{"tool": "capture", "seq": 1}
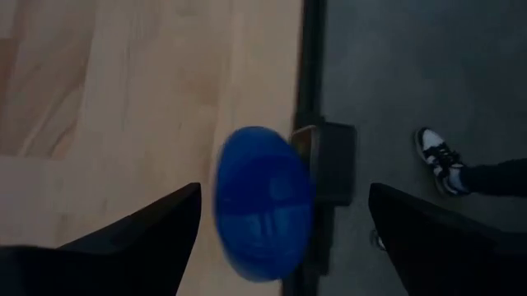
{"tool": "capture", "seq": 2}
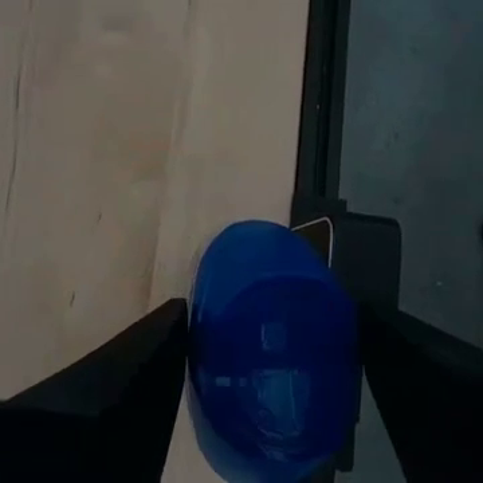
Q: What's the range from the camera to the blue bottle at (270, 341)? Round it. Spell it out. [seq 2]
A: four inches
